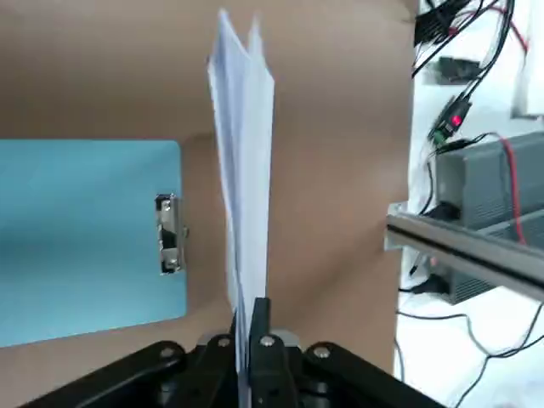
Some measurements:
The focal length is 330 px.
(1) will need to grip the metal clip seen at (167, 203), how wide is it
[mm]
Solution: 33 mm
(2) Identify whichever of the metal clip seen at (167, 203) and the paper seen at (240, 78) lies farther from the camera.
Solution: the metal clip
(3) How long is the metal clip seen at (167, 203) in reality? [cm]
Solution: 9.6 cm
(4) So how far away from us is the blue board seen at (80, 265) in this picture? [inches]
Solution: 14.5 in
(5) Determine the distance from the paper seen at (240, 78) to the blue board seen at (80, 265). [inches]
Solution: 13.6 in
